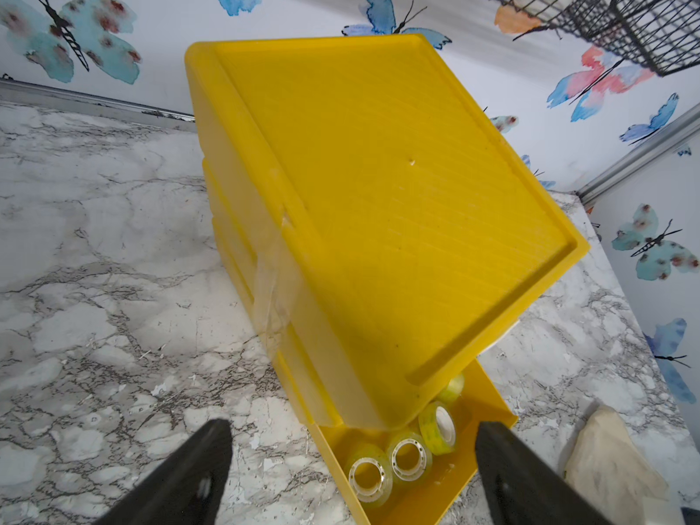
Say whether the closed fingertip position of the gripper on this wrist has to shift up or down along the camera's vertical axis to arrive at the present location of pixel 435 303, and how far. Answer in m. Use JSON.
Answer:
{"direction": "up", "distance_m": 0.033}

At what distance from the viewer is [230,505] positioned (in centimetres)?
25.8

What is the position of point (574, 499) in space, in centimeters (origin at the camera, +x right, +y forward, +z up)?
(4.7, 6.1, -4.7)

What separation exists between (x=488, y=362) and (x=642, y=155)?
557 mm

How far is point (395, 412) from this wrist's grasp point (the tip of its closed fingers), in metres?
0.03

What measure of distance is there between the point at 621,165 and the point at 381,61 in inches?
27.56

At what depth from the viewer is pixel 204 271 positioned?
1.088 feet

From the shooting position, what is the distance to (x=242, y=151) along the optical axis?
143 millimetres

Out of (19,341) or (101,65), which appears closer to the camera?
(19,341)

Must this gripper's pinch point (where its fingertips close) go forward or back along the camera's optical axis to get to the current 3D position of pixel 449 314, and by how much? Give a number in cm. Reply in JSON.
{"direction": "forward", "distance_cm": 4.9}

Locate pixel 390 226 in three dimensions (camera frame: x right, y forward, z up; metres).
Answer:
(0.021, 0.153, 0.017)

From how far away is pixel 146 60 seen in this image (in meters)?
0.36

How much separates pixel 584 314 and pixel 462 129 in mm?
471

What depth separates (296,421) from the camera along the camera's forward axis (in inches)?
11.85

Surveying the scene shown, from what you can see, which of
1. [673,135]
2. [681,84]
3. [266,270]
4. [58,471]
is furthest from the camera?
[673,135]

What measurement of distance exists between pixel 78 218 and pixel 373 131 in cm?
33.0

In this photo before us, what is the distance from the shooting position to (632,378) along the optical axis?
48.2 cm

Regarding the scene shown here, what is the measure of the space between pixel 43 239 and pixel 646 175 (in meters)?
0.98

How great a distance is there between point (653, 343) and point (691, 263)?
158 millimetres

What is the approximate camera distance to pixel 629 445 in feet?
1.36

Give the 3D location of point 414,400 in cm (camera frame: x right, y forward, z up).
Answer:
(2.6, 11.8, -5.2)

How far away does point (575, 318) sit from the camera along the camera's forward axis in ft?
1.61

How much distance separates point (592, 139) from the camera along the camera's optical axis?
0.56 m

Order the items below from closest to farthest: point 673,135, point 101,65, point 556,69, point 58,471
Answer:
point 58,471
point 101,65
point 556,69
point 673,135

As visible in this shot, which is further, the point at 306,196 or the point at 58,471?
the point at 58,471

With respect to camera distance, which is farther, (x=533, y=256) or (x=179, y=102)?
(x=179, y=102)

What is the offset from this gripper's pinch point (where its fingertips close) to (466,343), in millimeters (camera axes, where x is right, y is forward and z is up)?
(54, 45, 16)
